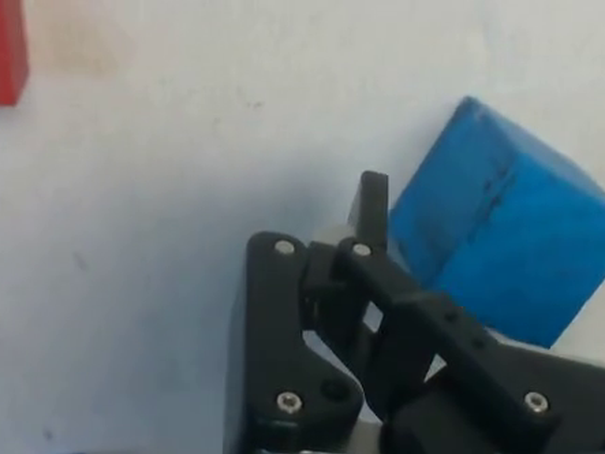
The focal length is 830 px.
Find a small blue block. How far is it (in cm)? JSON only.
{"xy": [499, 224], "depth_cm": 22.9}
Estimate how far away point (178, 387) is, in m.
0.296
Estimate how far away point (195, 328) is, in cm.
28.4
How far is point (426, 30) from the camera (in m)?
0.248
